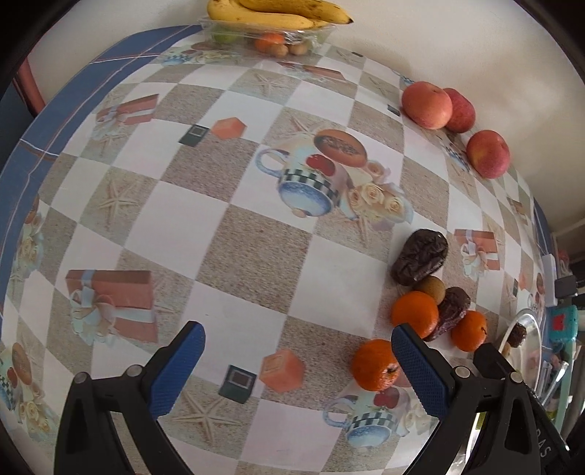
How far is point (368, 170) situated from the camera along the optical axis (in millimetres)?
188

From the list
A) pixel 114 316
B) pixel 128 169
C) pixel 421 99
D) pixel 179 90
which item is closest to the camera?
pixel 114 316

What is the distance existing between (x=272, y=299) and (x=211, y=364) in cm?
6.1

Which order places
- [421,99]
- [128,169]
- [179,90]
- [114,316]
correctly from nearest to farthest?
[114,316] < [128,169] < [179,90] < [421,99]

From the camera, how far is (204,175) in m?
0.16

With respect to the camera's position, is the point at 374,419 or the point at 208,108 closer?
the point at 374,419

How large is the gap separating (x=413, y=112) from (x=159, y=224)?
311 mm

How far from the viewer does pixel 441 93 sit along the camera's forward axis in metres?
0.18

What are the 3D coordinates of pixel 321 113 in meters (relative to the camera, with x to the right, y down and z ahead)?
(0.026, -0.146, 0.194)

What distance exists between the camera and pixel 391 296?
0.541ft

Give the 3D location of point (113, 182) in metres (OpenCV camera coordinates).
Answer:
(-0.159, -0.065, 0.140)

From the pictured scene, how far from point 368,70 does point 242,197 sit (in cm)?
31.6

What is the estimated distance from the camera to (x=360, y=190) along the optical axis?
181 mm

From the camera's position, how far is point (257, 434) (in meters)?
0.12

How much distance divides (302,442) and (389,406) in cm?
7.5

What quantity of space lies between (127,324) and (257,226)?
0.12m

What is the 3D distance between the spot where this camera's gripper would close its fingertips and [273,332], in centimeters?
2.4

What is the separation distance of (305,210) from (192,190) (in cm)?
8.9

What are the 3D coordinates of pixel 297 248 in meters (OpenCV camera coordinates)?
(0.001, -0.006, 0.160)

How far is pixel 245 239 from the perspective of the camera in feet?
0.50

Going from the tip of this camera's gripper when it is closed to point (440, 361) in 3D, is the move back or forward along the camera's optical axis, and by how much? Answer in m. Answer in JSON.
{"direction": "back", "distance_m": 0.062}

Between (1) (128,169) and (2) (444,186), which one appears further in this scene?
(2) (444,186)

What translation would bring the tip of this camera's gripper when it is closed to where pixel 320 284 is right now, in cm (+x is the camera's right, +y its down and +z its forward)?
(1.7, -1.5, 2.6)

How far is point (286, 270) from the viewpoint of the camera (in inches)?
6.06

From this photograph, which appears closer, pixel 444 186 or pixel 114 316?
pixel 114 316

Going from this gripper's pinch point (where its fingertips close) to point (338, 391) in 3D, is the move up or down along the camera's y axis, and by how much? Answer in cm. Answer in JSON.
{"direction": "down", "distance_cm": 6.2}

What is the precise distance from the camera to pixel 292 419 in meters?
0.13
